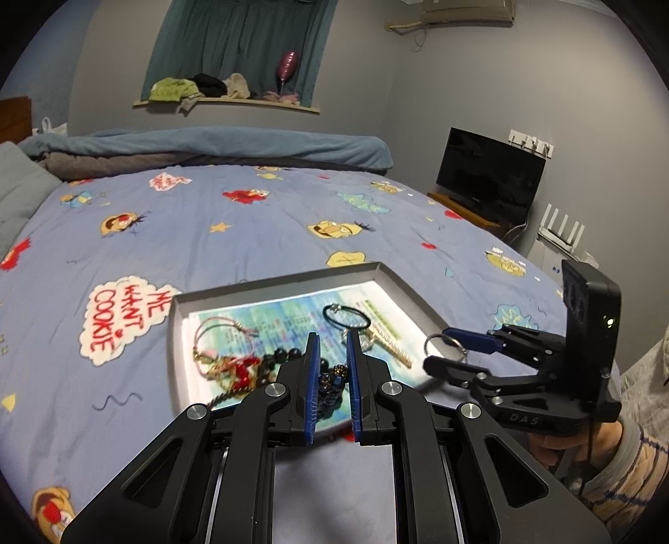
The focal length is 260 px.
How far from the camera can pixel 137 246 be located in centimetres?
36.2

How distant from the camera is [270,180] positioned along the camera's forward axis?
81.0cm

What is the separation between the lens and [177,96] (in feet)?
4.312

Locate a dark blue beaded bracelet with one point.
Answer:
(328,383)

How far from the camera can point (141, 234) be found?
15.57 inches

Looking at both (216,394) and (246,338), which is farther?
(246,338)

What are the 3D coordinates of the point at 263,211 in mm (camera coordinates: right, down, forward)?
(-168, -153, 578)

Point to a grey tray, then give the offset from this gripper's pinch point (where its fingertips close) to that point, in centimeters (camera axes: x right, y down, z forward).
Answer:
(276,281), offset (-7.3, -2.9, 18.8)

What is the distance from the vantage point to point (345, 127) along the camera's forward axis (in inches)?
86.54

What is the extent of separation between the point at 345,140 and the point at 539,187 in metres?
1.161

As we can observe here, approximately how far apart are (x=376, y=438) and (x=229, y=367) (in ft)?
0.660

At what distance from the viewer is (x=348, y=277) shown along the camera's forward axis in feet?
1.224

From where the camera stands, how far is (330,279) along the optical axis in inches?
14.11

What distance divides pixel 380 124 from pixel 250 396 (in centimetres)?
277.3

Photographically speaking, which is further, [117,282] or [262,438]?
[117,282]

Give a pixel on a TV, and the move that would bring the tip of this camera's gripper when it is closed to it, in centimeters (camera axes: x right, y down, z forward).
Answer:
(489, 180), offset (95.5, -62.7, 116.9)

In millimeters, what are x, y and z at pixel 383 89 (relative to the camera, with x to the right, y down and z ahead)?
(492, -1885, 2066)

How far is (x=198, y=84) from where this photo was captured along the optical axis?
4.742ft

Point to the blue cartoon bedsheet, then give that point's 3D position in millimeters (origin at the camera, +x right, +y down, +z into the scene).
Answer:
(209, 226), at (-254, -102, 472)

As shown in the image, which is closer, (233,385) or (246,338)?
(233,385)

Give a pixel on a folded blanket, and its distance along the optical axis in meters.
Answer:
(201, 147), 0.827 meters

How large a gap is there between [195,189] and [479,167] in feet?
5.108
